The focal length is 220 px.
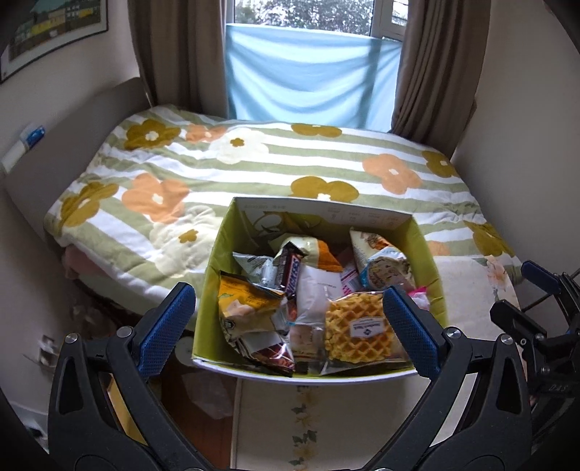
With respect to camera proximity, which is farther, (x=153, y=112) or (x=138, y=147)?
(x=153, y=112)

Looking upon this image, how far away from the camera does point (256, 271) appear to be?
0.324 metres

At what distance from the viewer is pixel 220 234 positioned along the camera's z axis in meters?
0.297

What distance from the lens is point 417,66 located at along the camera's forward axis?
34.53 inches

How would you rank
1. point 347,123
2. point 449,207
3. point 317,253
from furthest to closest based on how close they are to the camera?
point 347,123
point 449,207
point 317,253

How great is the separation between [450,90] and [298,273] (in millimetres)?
1457

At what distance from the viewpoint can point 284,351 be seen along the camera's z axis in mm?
205

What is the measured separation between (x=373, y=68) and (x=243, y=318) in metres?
1.501

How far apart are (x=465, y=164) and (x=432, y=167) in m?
0.370

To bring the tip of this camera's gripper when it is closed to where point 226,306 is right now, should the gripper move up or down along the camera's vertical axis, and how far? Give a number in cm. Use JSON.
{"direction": "down", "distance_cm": 5.6}

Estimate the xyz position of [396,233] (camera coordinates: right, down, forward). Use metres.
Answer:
(0.187, 0.022, 0.363)

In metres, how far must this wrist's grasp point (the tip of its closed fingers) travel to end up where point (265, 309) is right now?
0.100

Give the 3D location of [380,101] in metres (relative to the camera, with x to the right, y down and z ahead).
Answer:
(0.614, -0.811, 1.262)

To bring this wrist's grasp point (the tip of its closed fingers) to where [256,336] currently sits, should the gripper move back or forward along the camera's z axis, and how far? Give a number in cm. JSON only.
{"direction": "forward", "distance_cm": 8.0}

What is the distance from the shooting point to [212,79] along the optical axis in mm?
1110

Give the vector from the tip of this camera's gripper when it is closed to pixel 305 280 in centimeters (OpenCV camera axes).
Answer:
(2.0, 4.2, 14.7)

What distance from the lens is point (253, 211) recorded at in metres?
0.363

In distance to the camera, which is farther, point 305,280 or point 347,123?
point 347,123

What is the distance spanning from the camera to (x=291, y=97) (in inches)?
51.15

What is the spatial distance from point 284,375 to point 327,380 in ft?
0.146

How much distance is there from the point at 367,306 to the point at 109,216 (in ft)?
2.389

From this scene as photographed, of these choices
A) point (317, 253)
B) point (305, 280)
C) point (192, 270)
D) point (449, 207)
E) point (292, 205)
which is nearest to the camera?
point (305, 280)

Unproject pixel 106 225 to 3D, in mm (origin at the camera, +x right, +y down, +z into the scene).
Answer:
(-559, 14, 509)

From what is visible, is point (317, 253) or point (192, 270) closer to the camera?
point (317, 253)

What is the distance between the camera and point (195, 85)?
115.6 cm

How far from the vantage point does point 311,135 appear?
107.6cm

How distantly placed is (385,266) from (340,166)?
732mm
